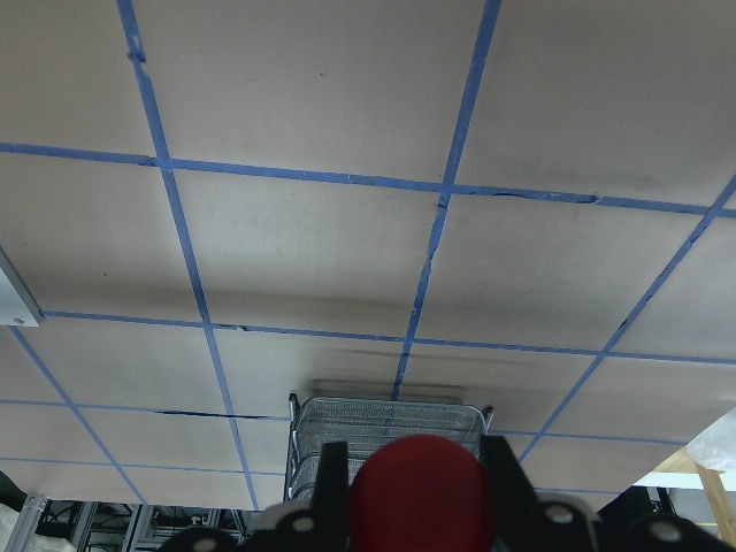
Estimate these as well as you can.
far object the spot at pixel 714,444 vs the spot at pixel 496,383: the spot at pixel 714,444
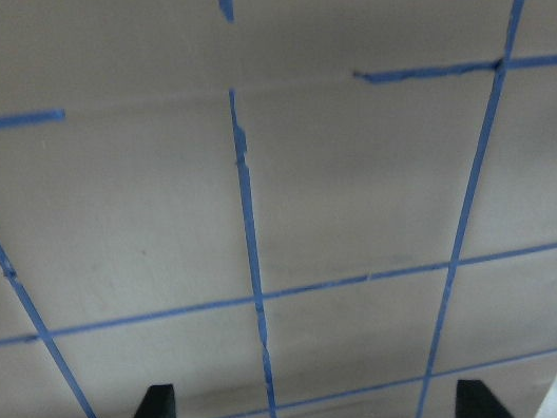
far object the spot at pixel 129,201 vs the spot at pixel 228,24: the spot at pixel 129,201
